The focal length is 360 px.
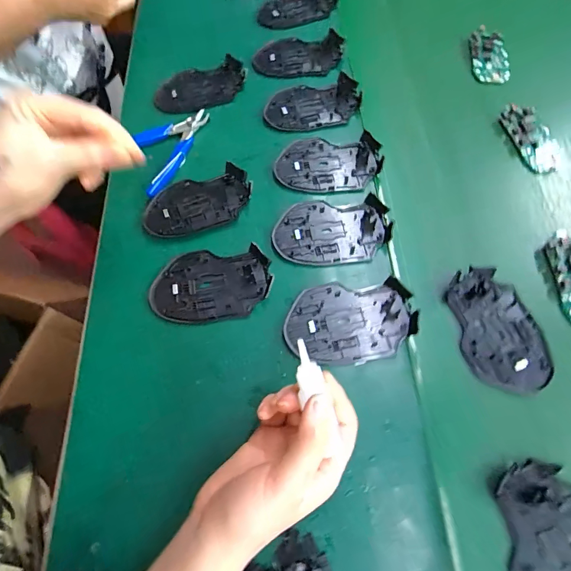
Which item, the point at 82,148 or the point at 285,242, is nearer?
the point at 82,148

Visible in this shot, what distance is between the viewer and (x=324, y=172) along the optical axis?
40.0 cm

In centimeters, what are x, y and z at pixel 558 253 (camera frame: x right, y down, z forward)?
(26.6, -3.1, 35.5)

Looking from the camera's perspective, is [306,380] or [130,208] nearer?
[306,380]

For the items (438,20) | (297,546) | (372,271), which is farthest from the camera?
(438,20)

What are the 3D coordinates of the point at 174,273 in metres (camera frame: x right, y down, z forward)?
(-0.111, -0.012, 0.361)

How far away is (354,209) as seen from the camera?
0.380 m

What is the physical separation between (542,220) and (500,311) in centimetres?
12.2

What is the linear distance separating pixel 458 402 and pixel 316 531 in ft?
0.506

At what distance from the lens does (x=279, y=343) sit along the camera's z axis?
32.9cm

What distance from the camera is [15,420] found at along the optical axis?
0.428 m

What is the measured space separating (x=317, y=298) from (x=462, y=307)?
0.450ft

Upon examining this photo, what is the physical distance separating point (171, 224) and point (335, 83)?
271 millimetres

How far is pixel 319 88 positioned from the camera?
0.456 meters

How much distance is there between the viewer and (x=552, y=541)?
0.266 metres

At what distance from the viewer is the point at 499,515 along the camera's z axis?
27.4 cm

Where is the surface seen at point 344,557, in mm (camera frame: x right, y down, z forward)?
(42, 195, 261)

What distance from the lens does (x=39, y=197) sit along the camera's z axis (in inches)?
11.49

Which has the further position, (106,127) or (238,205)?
(238,205)

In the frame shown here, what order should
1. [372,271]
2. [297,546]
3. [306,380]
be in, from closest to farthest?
[306,380]
[297,546]
[372,271]

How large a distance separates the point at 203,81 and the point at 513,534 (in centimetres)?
56.5

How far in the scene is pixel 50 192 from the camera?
29.3cm

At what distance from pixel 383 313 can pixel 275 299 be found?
10.0 centimetres
